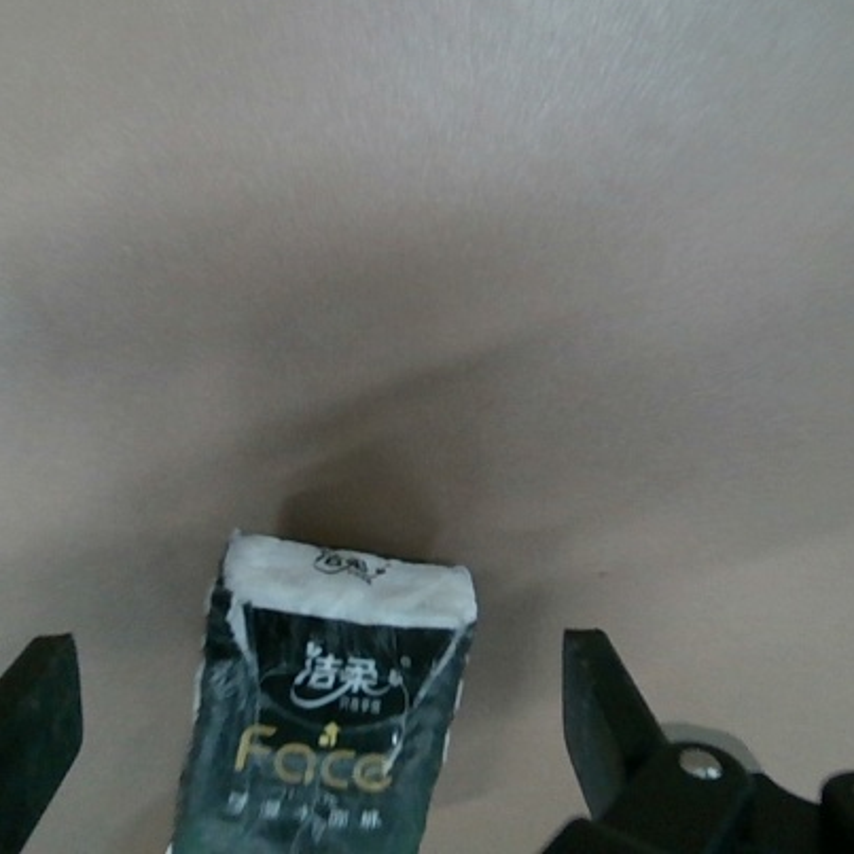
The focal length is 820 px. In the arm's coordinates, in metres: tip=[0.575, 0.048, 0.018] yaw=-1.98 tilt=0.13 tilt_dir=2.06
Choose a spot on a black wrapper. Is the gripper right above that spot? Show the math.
Black wrapper: pixel (329, 730)
Where the gripper would land: (323, 642)
Error right in the picture ≈ 0.000 m
Error up in the picture ≈ -0.018 m
Picture right, in the arm's axes = (cos(yaw), sin(yaw)) = (cos(-1.98), sin(-1.98)) = (-0.398, -0.917)
Picture up, in the arm's axes = (-sin(yaw), cos(yaw)) = (0.917, -0.398)
Move = error right · picture right + error up · picture up = 0.000 · (-0.398, -0.917) + (-0.018) · (0.917, -0.398) = (-0.017, 0.007) m
Target = tip + move = (0.575, 0.048) + (-0.017, 0.007) = (0.558, 0.055) m
Length of the move = √((-0.017)² + 0.007²) = 0.018 m
Lined up (within 0.02 m)? 0.018 < 0.02, so yes
